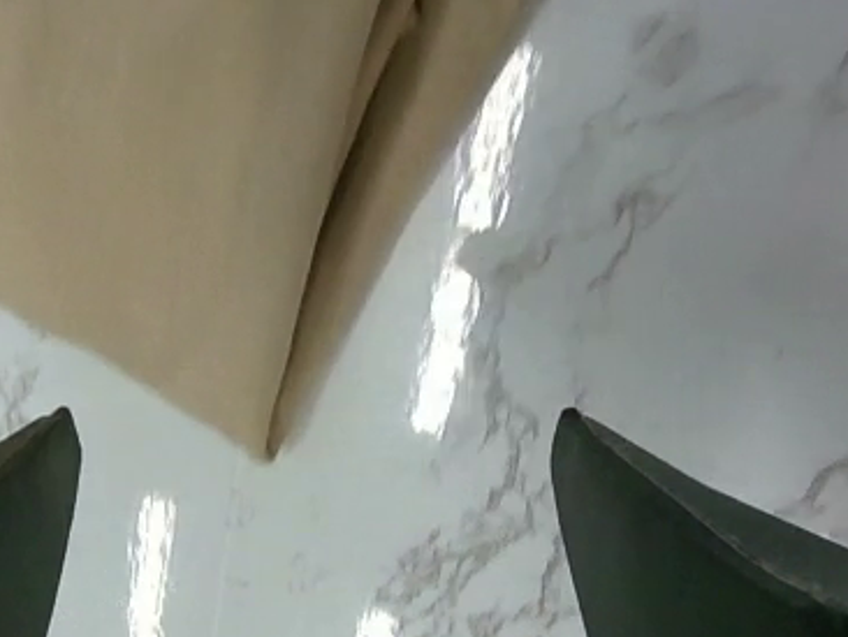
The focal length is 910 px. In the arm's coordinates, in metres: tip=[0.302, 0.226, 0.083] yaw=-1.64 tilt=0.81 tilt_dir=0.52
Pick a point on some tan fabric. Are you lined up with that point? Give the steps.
Tan fabric: pixel (140, 31)
Spot straight below the gripper: (471, 345)
Error right in the image ~ -0.075 m
Error up in the image ~ 0.071 m
Image right, in the arm's axes = (cos(yaw), sin(yaw)) = (cos(-1.64), sin(-1.64)) = (-0.069, -0.998)
Image up, in the arm's axes = (-sin(yaw), cos(yaw)) = (0.998, -0.069)
Move = error right * image right + error up * image up = -0.075 * (-0.069, -0.998) + 0.071 * (0.998, -0.069) = (0.076, 0.070) m
Goal = tip + move = (0.302, 0.226) + (0.076, 0.070) = (0.378, 0.296) m
Distance to move = sqrt(0.076**2 + 0.070**2) = 0.103 m
Lined up (within 0.02 m)? 0.103 >= 0.02, so no
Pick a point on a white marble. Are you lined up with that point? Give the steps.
White marble: pixel (749, 207)
Spot straight below the gripper: (471, 345)
Error right in the image ~ 0.057 m
Error up in the image ~ 0.034 m
Image right, in the arm's axes = (cos(yaw), sin(yaw)) = (cos(-1.64), sin(-1.64)) = (-0.069, -0.998)
Image up, in the arm's axes = (-sin(yaw), cos(yaw)) = (0.998, -0.069)
Move = error right * image right + error up * image up = 0.057 * (-0.069, -0.998) + 0.034 * (0.998, -0.069) = (0.030, -0.059) m
Goal = tip + move = (0.302, 0.226) + (0.030, -0.059) = (0.332, 0.167) m
Distance to move = sqrt(0.030**2 + (-0.059)**2) = 0.066 m
Lined up (within 0.02 m)? 0.066 >= 0.02, so no
